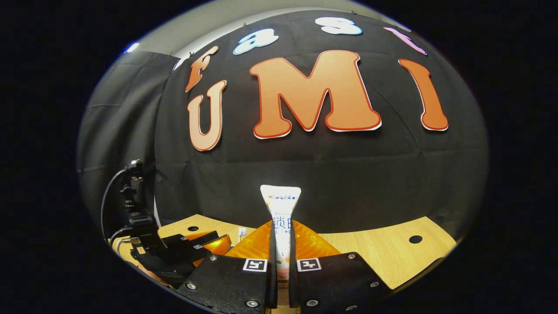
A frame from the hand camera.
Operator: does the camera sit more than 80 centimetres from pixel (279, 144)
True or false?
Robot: false
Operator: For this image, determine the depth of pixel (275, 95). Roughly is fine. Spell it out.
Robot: thirty-seven centimetres
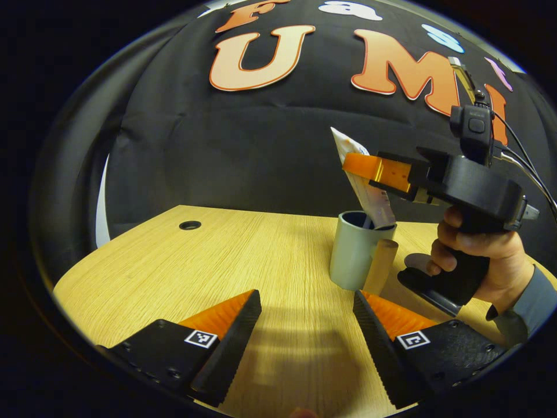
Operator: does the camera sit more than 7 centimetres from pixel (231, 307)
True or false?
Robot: true
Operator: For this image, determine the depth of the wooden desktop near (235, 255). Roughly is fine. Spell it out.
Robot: thirty-two centimetres
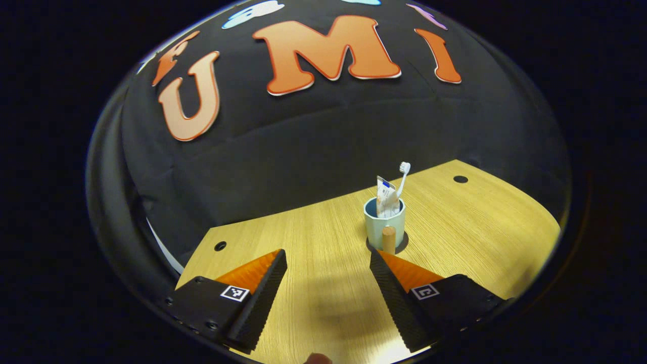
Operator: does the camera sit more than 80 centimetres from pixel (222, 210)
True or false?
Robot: false
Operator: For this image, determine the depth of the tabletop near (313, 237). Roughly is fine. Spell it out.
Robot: forty-one centimetres
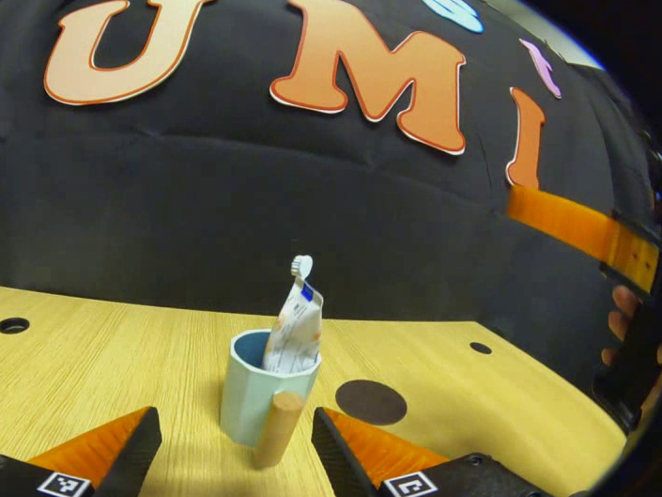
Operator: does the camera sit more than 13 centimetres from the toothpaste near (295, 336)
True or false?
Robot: true
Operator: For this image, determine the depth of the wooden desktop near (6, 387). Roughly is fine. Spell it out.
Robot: fourteen centimetres
